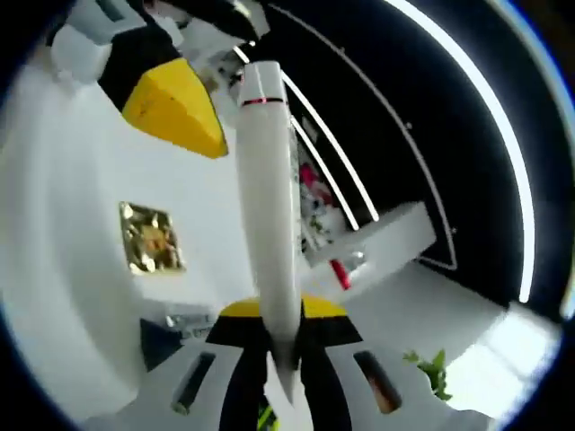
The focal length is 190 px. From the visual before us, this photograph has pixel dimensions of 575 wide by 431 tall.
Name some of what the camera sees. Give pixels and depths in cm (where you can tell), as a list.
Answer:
- white tube (268, 206): 6.7 cm
- white table (63, 269)

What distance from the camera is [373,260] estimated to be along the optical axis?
2531mm

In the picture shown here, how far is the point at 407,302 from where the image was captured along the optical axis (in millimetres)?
2476

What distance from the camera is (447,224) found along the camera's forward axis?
2.01 m

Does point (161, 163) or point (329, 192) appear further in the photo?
point (329, 192)

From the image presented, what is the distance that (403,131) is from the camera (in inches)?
81.11

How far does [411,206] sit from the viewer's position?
2603 mm

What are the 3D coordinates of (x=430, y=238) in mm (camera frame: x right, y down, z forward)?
(2329, 386, 2406)

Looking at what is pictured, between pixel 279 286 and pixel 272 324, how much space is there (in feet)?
0.06

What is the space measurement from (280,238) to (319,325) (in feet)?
0.15

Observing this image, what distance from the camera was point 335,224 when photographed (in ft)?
16.73

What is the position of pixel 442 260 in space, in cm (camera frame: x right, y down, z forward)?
(280.6, 83.3, 249.1)

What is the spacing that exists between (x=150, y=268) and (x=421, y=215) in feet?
10.54

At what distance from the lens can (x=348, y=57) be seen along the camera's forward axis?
2.06 m

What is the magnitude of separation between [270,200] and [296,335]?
61mm

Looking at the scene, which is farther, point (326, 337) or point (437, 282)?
point (437, 282)

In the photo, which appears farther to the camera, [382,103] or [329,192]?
[329,192]

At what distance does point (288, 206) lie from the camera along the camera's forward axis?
0.07m
